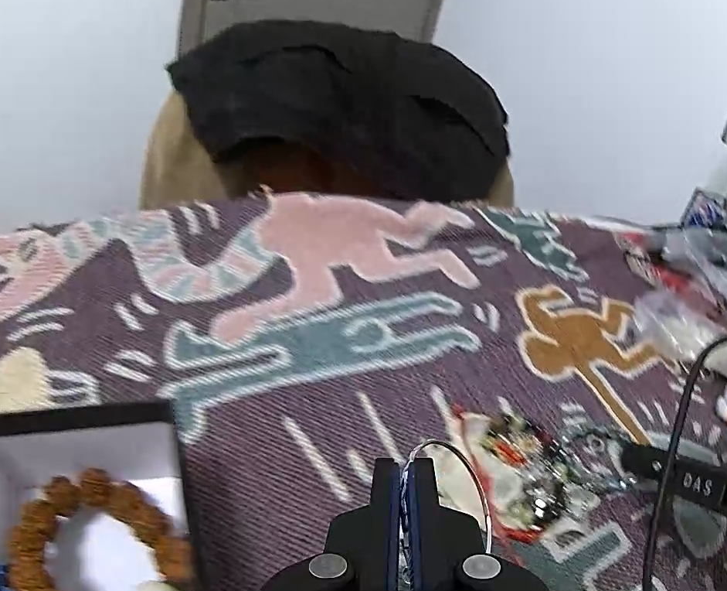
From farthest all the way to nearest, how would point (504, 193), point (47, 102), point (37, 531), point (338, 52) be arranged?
point (47, 102), point (504, 193), point (338, 52), point (37, 531)

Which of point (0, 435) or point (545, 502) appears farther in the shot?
point (545, 502)

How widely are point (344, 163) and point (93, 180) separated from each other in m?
1.232

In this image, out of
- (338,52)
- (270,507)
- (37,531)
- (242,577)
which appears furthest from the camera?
(338,52)

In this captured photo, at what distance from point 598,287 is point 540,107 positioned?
35.55 inches

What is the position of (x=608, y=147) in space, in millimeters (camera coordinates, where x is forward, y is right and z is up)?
(981, 566, 365)

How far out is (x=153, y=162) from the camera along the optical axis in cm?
54.7

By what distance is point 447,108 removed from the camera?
1.991 feet

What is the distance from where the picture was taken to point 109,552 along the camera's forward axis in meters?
0.170

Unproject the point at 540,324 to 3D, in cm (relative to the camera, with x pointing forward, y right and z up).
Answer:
(37.7, 14.7, -2.2)

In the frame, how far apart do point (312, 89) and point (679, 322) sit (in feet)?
1.592

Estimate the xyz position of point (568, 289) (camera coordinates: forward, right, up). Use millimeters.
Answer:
(434, 198, 9)

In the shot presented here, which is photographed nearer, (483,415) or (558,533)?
(558,533)

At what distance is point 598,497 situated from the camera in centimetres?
24.1

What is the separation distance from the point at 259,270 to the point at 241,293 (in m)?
0.032

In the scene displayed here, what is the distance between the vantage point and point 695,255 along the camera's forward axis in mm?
399

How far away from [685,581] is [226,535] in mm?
261

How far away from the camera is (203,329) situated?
0.998 feet

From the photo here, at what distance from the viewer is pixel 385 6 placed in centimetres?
144.9

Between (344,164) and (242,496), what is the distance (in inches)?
19.11

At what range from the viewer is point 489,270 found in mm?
432

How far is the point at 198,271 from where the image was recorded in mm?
353

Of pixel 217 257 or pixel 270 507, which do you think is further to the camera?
pixel 217 257
